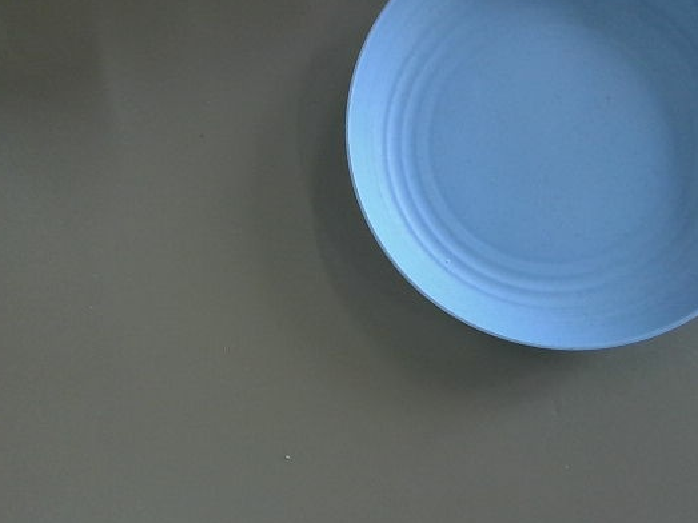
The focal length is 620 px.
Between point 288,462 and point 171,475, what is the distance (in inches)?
2.59

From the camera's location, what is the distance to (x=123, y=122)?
35.6 centimetres

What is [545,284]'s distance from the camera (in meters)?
0.338

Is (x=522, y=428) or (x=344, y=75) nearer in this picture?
(x=522, y=428)

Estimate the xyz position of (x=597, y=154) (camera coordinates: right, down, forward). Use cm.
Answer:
(13.5, -5.8, 34.5)

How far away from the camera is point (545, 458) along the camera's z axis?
33.2 cm

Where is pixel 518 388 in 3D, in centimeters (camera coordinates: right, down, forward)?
(9.1, 6.9, 33.6)

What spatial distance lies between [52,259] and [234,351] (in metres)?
0.117

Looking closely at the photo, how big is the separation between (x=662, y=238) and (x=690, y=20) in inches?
4.63

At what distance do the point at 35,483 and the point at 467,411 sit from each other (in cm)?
24.4

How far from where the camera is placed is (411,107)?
1.139 ft

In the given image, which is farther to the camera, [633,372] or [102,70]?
[102,70]

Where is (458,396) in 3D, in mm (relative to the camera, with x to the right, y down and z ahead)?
(59, 74, 336)

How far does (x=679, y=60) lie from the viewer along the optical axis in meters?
0.347

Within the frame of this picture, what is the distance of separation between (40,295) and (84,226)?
4.7cm

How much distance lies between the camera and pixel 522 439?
1.092 feet

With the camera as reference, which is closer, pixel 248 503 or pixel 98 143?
pixel 248 503

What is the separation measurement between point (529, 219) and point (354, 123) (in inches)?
4.26

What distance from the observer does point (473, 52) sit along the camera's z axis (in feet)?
1.153

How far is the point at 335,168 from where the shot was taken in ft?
1.153

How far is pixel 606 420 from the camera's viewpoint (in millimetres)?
333
